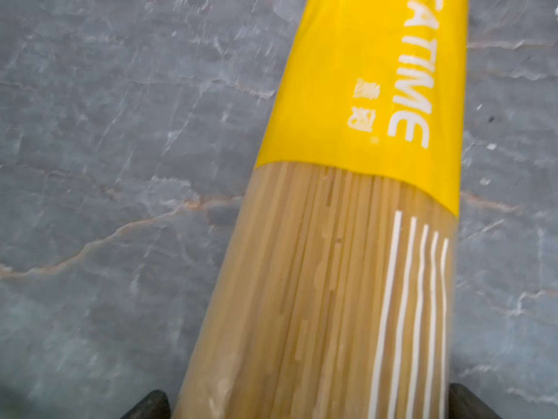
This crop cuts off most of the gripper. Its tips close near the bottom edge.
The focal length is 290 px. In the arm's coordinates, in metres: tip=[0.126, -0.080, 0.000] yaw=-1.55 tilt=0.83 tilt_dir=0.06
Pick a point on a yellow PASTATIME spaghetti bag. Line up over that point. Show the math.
Yellow PASTATIME spaghetti bag: at (340, 268)
Going straight down, the gripper lands at: (303, 412)
Gap right in the image ≈ 0.012 m
Gap up in the image ≈ 0.038 m
Image right, in the arm's axes = (cos(yaw), sin(yaw)) = (cos(-1.55), sin(-1.55)) = (0.021, -1.000)
Image up, in the arm's axes = (-sin(yaw), cos(yaw)) = (1.000, 0.021)
Move = gap right * image right + gap up * image up = 0.012 * (0.021, -1.000) + 0.038 * (1.000, 0.021) = (0.038, -0.011) m
New position = tip + move = (0.126, -0.080) + (0.038, -0.011) = (0.164, -0.091) m
Length of the move = sqrt(0.038^2 + (-0.011)^2) = 0.040 m
Lined up already (within 0.02 m)? 0.040 >= 0.02, so no
